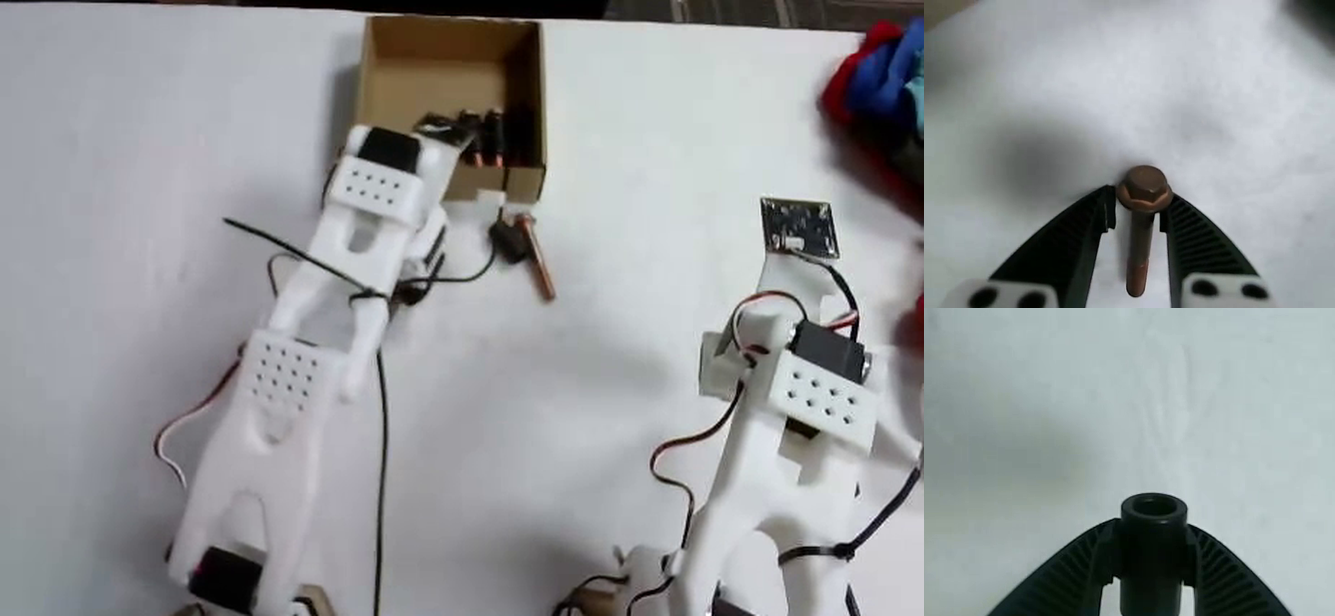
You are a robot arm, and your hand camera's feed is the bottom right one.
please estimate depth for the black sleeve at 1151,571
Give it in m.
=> I'd say 0.125 m.
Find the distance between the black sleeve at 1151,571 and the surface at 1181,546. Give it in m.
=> Estimated: 0.012 m.
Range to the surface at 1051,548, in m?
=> I'd estimate 0.184 m.
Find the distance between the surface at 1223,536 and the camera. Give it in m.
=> About 0.179 m from the camera.
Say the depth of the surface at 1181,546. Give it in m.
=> Depth: 0.125 m.
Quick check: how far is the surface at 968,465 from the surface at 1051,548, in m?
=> About 0.050 m apart.
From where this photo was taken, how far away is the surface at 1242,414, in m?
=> 0.173 m from the camera.
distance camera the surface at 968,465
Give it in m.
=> About 0.181 m.
